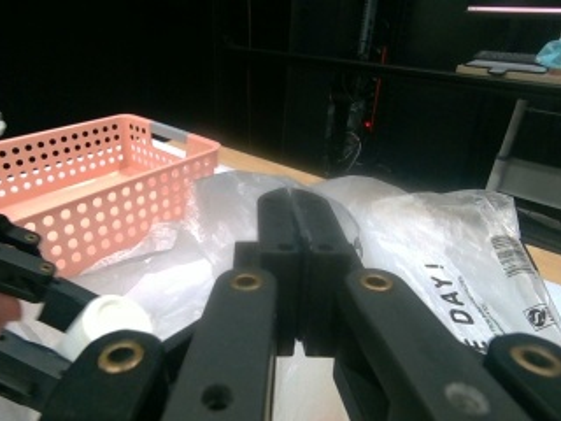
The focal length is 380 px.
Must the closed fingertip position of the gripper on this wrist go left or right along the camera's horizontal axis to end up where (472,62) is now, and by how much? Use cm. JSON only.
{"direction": "right", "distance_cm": 60.0}

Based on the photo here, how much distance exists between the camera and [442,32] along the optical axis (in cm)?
190.0

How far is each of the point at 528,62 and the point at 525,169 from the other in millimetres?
500

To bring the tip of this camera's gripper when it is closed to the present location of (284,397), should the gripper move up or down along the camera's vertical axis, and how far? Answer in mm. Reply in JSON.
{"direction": "down", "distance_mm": 117}

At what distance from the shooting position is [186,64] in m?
1.454

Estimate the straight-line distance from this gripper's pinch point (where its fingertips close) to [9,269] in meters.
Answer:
0.139

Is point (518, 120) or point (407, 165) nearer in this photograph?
point (518, 120)

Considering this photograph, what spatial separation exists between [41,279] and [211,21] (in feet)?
4.938

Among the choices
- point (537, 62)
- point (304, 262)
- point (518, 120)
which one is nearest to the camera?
point (304, 262)

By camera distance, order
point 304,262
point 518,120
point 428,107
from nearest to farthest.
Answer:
point 304,262, point 518,120, point 428,107

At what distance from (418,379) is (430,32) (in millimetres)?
2210

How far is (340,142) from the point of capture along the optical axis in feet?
6.811

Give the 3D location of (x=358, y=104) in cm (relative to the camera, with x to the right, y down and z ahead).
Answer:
(41.8, -57.4, 208.9)

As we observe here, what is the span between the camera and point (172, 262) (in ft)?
1.241

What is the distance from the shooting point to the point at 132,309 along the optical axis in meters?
0.161

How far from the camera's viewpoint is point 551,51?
1.158 m

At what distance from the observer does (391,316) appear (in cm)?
6.5

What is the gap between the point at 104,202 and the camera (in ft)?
1.152

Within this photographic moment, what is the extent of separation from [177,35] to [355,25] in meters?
1.055

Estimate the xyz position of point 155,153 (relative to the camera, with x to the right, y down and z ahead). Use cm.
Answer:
(-17.7, -8.0, 52.6)

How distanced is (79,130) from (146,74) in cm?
92.2

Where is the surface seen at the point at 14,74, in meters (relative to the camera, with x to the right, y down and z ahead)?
(-0.714, -0.366, 0.977)

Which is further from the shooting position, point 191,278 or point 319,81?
point 319,81

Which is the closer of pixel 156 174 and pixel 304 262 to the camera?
pixel 304 262

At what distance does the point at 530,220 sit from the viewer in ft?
6.154

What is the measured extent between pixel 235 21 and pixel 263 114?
1.272 ft

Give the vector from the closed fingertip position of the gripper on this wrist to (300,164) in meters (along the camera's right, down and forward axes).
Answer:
(0.089, -0.225, 1.695)
